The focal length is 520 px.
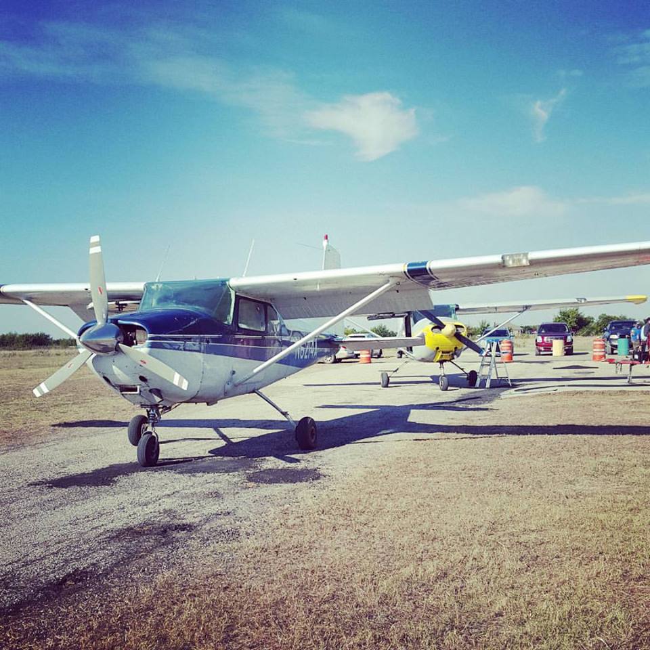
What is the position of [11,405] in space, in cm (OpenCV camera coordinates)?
(-840, 217, 1387)

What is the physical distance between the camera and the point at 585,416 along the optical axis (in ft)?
31.6

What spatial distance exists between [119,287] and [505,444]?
23.2 feet

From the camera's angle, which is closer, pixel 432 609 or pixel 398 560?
pixel 432 609

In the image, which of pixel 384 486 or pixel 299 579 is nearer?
pixel 299 579

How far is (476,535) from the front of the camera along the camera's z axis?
4039mm

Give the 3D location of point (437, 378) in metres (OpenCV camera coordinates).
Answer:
(4.52, 2.13, 20.75)

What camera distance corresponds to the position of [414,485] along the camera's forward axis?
217 inches

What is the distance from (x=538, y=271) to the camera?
7914mm

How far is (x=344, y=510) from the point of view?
4.78m

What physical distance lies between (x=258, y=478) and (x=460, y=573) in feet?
10.7

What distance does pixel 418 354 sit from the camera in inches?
675

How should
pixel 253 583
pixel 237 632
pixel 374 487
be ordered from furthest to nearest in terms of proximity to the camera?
pixel 374 487
pixel 253 583
pixel 237 632

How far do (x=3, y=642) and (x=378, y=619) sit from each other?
2.00 m

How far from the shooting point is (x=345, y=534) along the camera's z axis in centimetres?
417

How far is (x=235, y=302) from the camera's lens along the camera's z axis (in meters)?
8.05

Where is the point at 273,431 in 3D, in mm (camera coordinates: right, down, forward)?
(-952, 1987, 9648)

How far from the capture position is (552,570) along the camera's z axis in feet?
11.2

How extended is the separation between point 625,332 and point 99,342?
112 feet

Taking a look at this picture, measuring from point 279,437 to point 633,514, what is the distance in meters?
5.81

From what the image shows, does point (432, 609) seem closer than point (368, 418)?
Yes

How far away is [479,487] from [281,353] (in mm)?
3704

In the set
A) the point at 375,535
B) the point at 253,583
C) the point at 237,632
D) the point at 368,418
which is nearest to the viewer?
the point at 237,632
